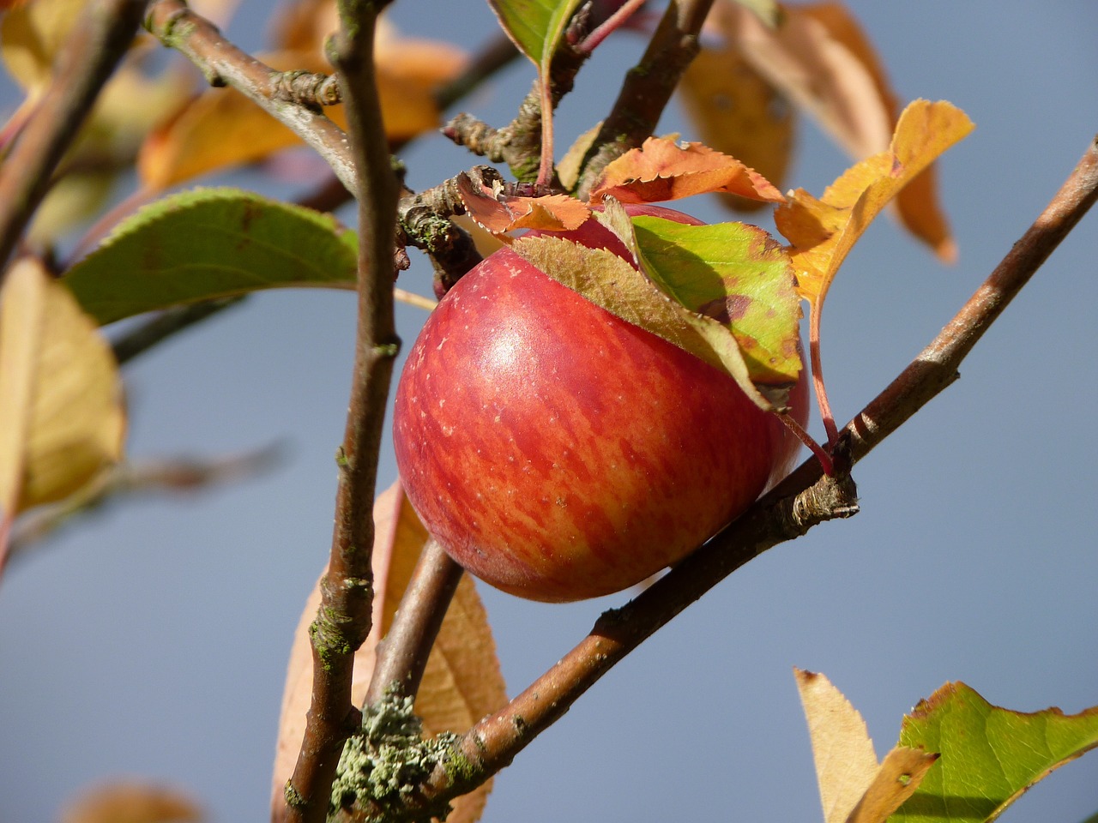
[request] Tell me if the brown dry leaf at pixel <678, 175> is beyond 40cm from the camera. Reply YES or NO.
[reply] NO
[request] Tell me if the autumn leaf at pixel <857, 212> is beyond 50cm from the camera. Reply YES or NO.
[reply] NO
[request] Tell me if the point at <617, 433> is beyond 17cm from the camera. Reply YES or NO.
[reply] YES
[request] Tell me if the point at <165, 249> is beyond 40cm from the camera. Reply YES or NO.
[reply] NO
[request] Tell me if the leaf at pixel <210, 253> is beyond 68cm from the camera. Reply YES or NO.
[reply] NO
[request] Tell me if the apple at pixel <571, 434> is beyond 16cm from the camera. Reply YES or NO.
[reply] YES
